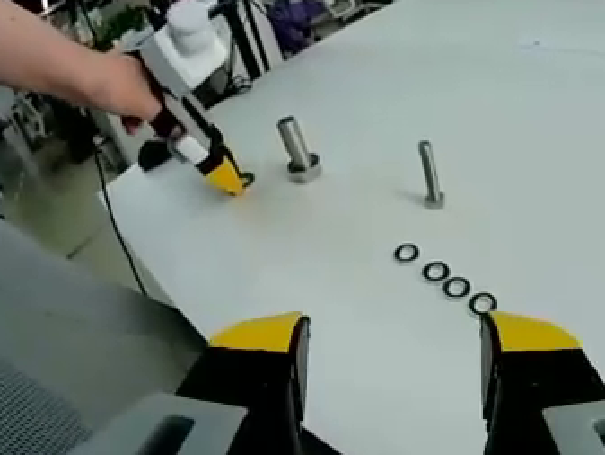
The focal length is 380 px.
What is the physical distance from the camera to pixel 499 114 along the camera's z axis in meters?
0.362

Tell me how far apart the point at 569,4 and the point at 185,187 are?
82.4 centimetres

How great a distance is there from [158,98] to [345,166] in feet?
0.670

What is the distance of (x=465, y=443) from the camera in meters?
0.169

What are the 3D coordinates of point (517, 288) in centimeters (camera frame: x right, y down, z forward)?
(13.8, 4.6, 22.1)

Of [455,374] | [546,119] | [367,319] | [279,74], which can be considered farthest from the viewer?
[279,74]

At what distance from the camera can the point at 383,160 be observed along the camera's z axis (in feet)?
1.235

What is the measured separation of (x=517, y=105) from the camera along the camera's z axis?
0.362 meters

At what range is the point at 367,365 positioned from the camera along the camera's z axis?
228mm

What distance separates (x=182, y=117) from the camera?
1.131 ft

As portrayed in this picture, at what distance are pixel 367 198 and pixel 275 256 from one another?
0.099 metres

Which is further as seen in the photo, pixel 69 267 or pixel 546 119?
pixel 69 267

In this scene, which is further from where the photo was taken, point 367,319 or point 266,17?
point 266,17

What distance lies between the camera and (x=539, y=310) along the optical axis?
0.665ft

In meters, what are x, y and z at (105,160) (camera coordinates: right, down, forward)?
(-1.757, -0.479, 2.978)

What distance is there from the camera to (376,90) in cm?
50.5

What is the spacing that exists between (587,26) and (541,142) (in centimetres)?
39.9
